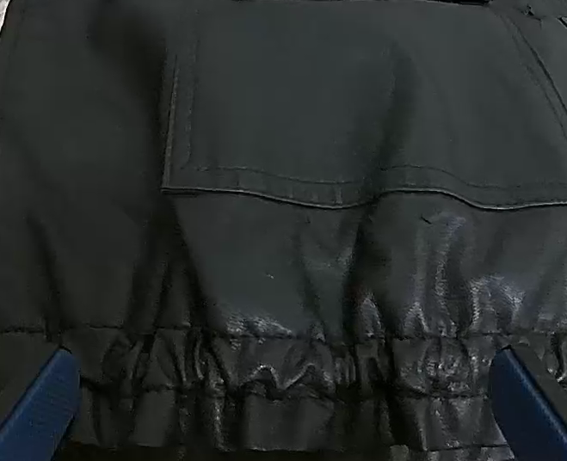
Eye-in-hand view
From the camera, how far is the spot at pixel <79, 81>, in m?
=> About 0.189 meters from the camera.
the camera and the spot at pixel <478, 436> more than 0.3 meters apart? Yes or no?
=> No
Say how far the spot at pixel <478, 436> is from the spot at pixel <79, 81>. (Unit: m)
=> It comes to 0.188 meters.
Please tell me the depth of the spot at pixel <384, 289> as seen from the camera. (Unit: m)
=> The spot at pixel <384, 289> sits about 0.146 meters away.
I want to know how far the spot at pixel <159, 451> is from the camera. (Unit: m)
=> 0.135 meters or so.
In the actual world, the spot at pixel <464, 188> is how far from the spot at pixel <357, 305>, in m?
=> Approximately 0.050 meters.
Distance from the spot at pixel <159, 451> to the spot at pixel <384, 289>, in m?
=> Straight line: 0.078 meters.
